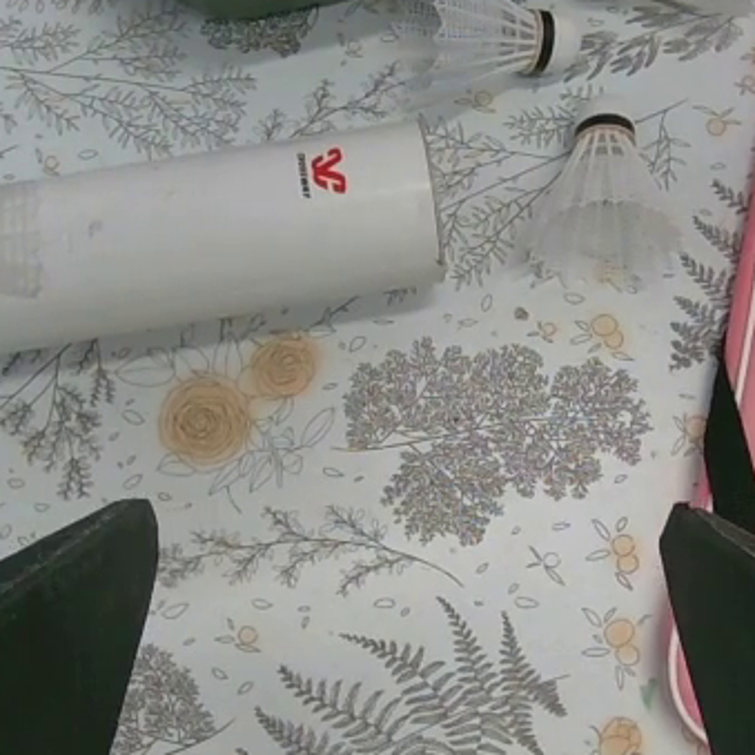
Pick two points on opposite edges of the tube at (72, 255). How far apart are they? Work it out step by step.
Physical size ≈ 6.1 cm
Opposite edges: (60, 179), (86, 339)
Apparent size = √((86 - 60)² + (339 - 179)²) = 162 px
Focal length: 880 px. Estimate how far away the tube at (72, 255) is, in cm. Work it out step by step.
Distance from the camera = focal length · physical size / apparent size = 880 · 6.1 / 162 = 33.1 cm
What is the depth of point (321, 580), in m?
0.369
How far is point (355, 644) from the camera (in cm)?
36.5
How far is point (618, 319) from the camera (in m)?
0.385
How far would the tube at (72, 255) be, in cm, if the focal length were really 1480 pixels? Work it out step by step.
Distance from the camera = focal length · physical size / apparent size = 1480 · 6.1 / 162 = 55.7 cm
